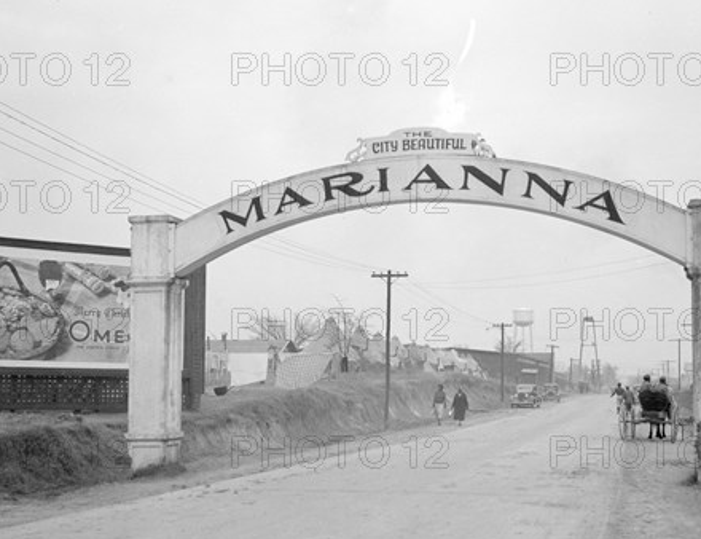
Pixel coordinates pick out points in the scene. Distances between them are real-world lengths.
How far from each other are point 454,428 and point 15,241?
70.1 ft

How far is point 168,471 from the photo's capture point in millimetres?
16949

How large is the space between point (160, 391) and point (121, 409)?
4.79 m

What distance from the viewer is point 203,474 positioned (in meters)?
17.1

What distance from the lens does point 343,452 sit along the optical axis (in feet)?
78.5

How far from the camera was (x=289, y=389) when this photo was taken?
125ft

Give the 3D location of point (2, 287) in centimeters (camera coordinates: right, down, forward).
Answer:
(-745, 40, 1968)

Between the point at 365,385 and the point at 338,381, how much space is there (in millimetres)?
2439

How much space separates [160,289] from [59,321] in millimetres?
4272

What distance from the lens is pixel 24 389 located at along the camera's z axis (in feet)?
64.7

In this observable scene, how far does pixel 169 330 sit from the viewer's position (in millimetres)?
17304

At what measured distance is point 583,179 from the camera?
15651mm

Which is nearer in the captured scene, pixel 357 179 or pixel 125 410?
pixel 357 179

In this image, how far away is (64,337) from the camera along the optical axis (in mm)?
20515

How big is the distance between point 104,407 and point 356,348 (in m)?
41.5

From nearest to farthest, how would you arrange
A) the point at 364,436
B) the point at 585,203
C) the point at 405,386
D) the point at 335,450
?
the point at 585,203 < the point at 335,450 < the point at 364,436 < the point at 405,386

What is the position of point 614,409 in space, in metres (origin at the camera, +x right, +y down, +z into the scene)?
(16.06, 8.49, 54.25)

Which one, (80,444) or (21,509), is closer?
(21,509)

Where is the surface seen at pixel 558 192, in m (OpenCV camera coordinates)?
(3.66, -1.36, 15.78)

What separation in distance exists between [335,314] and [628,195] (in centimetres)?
4701

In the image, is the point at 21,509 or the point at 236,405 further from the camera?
the point at 236,405

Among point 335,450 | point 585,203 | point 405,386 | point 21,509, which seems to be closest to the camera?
point 21,509

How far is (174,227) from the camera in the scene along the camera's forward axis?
17.7m
